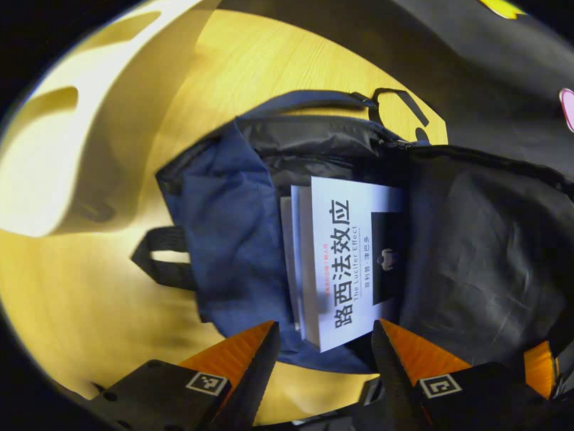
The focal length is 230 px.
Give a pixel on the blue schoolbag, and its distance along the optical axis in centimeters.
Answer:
(230,252), 19.5 centimeters

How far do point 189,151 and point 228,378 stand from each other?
0.20m

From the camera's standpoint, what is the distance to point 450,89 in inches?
12.56

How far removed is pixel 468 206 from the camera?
0.423 feet

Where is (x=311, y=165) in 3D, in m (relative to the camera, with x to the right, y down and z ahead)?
(0.025, -0.061, 0.232)

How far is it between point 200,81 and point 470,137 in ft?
1.99

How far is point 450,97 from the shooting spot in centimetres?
34.6

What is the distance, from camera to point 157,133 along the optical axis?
7.67 inches

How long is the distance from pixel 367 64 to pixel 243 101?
302mm

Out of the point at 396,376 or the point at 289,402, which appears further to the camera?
the point at 289,402

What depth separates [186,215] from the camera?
0.593 ft

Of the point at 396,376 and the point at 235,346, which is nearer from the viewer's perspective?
the point at 396,376

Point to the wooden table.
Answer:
(89, 295)

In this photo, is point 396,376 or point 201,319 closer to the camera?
point 396,376

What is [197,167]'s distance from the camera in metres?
0.19

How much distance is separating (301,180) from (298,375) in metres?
0.30

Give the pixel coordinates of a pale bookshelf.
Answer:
(54, 167)

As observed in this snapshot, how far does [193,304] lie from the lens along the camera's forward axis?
7.77 inches

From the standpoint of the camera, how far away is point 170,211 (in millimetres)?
189

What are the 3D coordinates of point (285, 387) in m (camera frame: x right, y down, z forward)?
(-0.018, 0.279, 0.237)

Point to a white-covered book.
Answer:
[343, 258]
